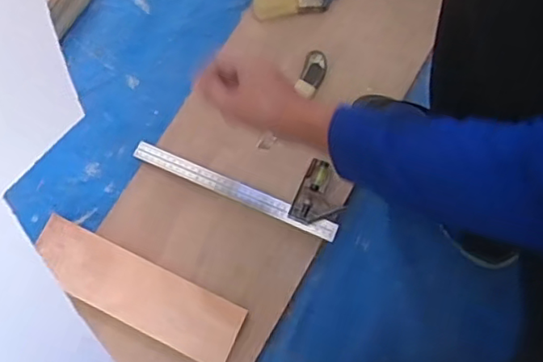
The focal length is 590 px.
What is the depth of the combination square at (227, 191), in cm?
82.6
